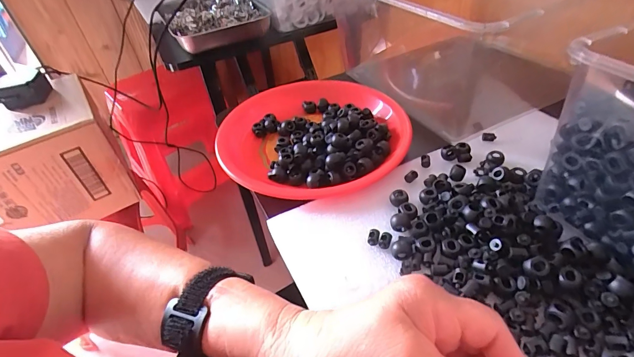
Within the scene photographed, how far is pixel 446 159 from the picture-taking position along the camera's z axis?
0.385 meters

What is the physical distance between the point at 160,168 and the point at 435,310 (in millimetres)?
1060

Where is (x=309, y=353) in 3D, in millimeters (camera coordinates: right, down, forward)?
(-4, 95, 188)

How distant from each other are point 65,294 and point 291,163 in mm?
226

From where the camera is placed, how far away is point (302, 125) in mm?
443

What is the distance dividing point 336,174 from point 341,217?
0.168ft

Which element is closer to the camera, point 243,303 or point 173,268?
point 243,303

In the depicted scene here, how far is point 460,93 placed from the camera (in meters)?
0.565

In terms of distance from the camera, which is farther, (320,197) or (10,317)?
(320,197)

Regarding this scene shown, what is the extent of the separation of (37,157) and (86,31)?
0.882 meters

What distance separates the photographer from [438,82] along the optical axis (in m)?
0.546

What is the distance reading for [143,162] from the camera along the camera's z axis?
1.056 m

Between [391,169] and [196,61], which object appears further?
[196,61]

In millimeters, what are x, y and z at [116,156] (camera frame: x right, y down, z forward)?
(-415, -46, 719)

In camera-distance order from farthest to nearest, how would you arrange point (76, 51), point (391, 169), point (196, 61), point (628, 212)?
point (76, 51) → point (196, 61) → point (391, 169) → point (628, 212)

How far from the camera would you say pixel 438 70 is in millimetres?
528

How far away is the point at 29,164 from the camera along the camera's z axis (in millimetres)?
638

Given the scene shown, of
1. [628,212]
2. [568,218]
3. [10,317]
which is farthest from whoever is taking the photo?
[568,218]

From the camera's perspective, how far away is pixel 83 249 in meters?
0.271

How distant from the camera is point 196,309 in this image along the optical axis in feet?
0.755

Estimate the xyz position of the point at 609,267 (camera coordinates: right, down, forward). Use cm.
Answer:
(22.5, 6.8, 26.7)

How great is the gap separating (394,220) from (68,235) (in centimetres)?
27.0

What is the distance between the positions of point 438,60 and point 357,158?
253mm
